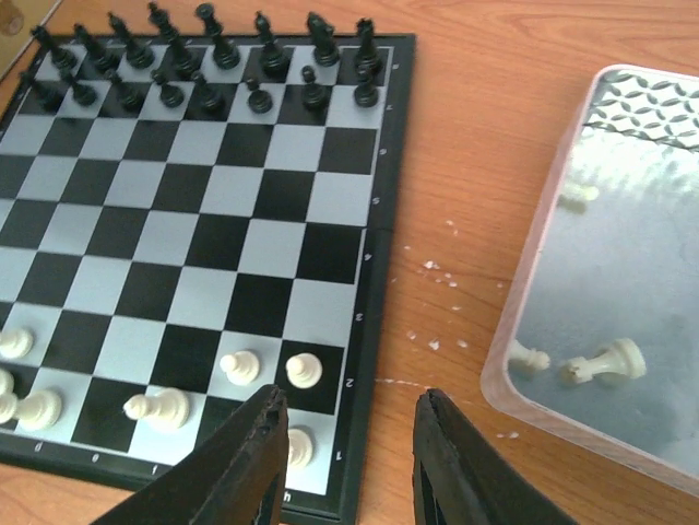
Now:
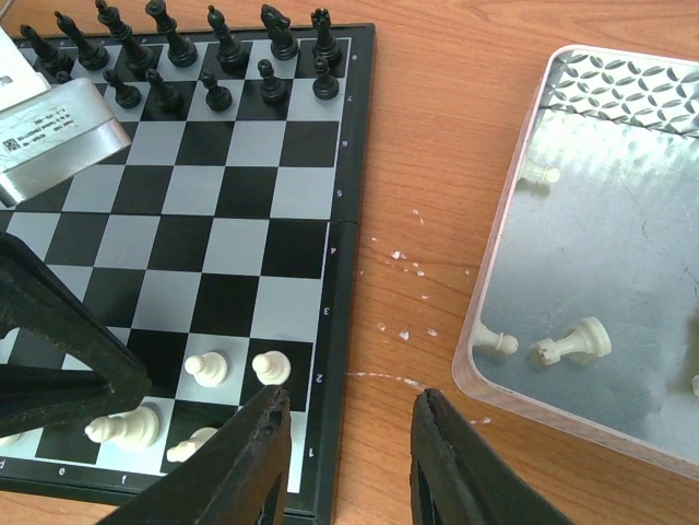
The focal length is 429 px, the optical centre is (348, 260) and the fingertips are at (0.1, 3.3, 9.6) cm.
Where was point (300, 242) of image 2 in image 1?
[335, 247]
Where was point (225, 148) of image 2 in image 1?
[264, 150]
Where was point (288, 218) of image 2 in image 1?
[324, 223]
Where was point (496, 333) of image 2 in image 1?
[528, 348]
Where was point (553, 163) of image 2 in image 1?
[590, 181]
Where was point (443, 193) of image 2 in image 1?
[478, 205]
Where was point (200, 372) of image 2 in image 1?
[232, 370]
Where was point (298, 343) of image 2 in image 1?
[330, 347]
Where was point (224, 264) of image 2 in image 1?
[259, 264]
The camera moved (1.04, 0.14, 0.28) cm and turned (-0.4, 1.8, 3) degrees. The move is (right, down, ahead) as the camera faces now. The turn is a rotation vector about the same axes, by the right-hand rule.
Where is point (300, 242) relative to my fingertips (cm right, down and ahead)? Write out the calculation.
In image 1: (335, 247)
Lens distortion: small
With the camera's turn undone = (335, 247) rotated by (0.4, -1.8, -3) degrees = (321, 245)
Shift in x = 321 - 300 = 21 px
Pixels from centre = 321 - 348 = -27 px
Depth = (focal length * move right - pixels from centre * move ahead) / shift = (429 * 1.04 - (-27) * 0.28) / 21 = (446.16 - (-7.56)) / 21 = 453.72 / 21 = 21.6 cm
Right of the camera = (x - centre x) * depth / focal length = (300 - 348) * 21.6 / 429 = -2.4 cm
Down from the camera = (y - centre y) * depth / focal length = (242 - 260) * 21.6 / 429 = -0.9 cm
Offset = (right, down, depth) - fingertips = (-2.4, -0.9, 21.6) - (0.1, 3.3, 9.6) = (-2.5, -4.2, 12.0) cm
Between the fingers? no
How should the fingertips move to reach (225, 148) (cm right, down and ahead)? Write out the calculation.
In image 1: (264, 150)
Lens distortion: small
With the camera's turn undone = (264, 150) rotated by (0.4, -1.8, -3) degrees = (244, 151)
Shift in x = 244 - 225 = 19 px
Pixels from centre = 244 - 348 = -104 px
Depth = (focal length * move right - pixels from centre * move ahead) / shift = (429 * 1.04 - (-104) * 0.28) / 19 = (446.16 - (-29.12)) / 19 = 475.28 / 19 = 25.0 cm
Right of the camera = (x - centre x) * depth / focal length = (225 - 348) * 25.0 / 429 = -7.2 cm
Down from the camera = (y - centre y) * depth / focal length = (148 - 260) * 25.0 / 429 = -6.5 cm
Offset = (right, down, depth) - fingertips = (-7.2, -6.5, 25.0) - (0.1, 3.3, 9.6) = (-7.3, -9.8, 15.4) cm
Between the fingers? no
